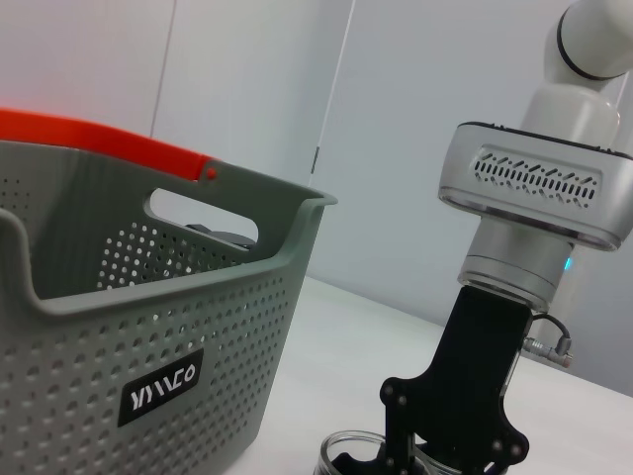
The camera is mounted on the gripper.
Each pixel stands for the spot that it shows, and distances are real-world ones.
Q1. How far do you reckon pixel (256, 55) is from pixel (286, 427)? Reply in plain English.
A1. Estimated: 443mm.

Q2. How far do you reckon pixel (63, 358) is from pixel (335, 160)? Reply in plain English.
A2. Estimated: 745mm.

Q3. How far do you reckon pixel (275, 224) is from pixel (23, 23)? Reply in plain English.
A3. Estimated: 238mm.

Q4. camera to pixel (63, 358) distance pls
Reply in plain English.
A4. Estimated at 229mm.

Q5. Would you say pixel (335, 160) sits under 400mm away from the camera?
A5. Nope

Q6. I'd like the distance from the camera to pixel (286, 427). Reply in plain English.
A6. The camera is 489mm from pixel (286, 427).

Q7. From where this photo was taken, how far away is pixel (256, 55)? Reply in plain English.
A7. About 724mm.

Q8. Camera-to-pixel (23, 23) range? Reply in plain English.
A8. Its depth is about 450mm.

